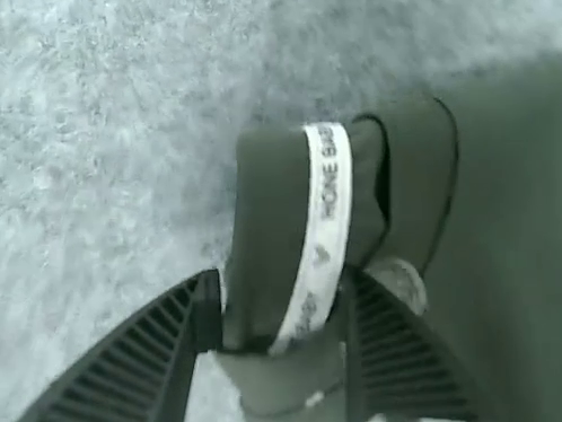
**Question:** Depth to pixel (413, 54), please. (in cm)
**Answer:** 15.8

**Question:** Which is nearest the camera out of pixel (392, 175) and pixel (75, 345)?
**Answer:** pixel (392, 175)

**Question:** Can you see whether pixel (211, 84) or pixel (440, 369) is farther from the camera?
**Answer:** pixel (211, 84)

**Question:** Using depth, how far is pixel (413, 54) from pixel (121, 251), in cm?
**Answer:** 11.0

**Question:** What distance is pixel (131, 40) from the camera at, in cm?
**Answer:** 16.0

